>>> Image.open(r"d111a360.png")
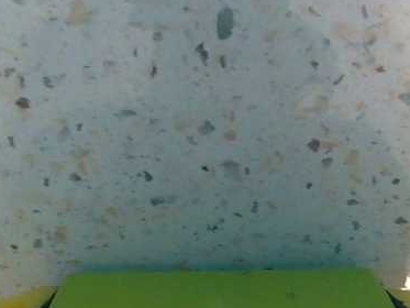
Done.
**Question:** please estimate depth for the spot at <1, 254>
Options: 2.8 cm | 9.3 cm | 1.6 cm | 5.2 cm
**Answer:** 9.3 cm

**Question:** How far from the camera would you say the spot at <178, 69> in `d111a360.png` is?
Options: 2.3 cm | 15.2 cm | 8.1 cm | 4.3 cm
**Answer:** 8.1 cm

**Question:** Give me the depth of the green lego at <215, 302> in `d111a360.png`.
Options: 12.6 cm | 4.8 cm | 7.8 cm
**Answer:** 7.8 cm

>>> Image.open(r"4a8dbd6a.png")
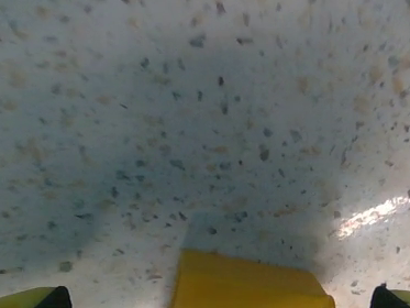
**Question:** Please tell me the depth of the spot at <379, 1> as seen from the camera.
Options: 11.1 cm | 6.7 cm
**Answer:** 11.1 cm

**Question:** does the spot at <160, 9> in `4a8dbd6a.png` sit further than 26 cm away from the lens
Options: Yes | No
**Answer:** No

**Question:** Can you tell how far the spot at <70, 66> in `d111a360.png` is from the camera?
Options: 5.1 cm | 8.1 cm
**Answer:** 8.1 cm

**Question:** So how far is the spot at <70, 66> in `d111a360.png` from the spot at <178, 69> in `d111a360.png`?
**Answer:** 2.0 cm

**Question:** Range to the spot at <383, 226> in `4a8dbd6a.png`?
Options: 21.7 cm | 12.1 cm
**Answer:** 12.1 cm

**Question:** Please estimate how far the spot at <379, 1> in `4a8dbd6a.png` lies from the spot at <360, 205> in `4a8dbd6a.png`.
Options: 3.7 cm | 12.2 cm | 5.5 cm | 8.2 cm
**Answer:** 5.5 cm

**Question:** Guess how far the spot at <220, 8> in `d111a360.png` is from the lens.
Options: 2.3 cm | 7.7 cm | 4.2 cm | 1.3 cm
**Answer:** 7.7 cm

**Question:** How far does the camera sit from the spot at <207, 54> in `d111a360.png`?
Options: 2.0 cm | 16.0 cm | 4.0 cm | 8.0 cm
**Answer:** 8.0 cm

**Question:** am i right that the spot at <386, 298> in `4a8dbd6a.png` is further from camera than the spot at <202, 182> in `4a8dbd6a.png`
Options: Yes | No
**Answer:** No

